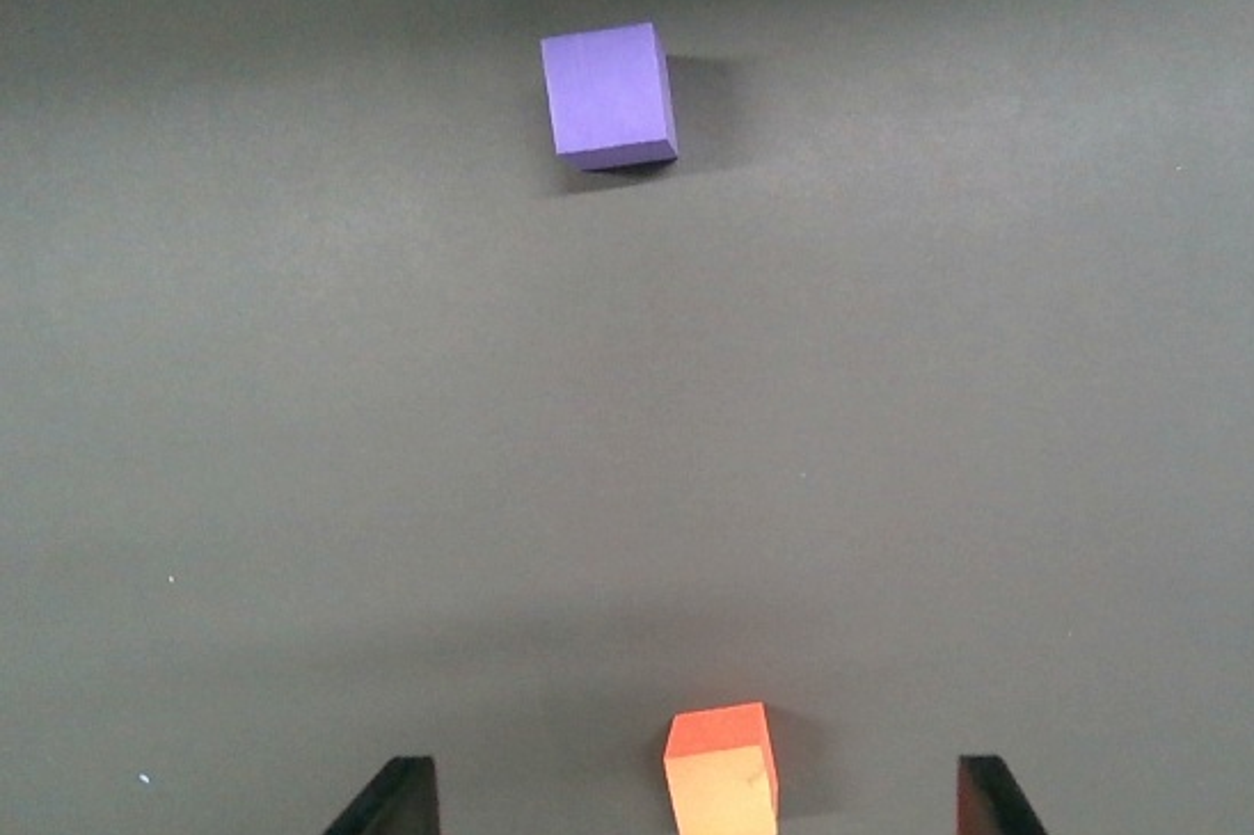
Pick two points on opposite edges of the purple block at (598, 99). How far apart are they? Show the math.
Actual span ≈ 6.5 cm
Opposite edges: (549, 107), (669, 90)
Span in pixels = sqrt((669 - 549)^2 + (107 - 90)^2) = 121 px
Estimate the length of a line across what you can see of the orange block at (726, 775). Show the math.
Actual span ≈ 6.4 cm
Opposite edges: (670, 784), (774, 768)
Span in pixels = sqrt((774 - 670)^2 + (784 - 768)^2) = 105 px
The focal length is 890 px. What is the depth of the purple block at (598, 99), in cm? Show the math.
Distance from the camera = focal length * actual span / span in pixels = 890 * 6.5 / 121 = 47.8 cm
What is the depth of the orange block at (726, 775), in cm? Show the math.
Distance from the camera = focal length * actual span / span in pixels = 890 * 6.4 / 105 = 54.2 cm
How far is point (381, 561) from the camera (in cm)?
58.8
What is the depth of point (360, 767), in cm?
61.7
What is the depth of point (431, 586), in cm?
58.9
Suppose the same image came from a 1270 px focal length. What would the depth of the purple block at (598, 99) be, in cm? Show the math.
Distance from the camera = focal length * actual span / span in pixels = 1270 * 6.5 / 121 = 68.2 cm
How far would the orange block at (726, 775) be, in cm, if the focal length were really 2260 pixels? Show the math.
Distance from the camera = focal length * actual span / span in pixels = 2260 * 6.4 / 105 = 137.8 cm
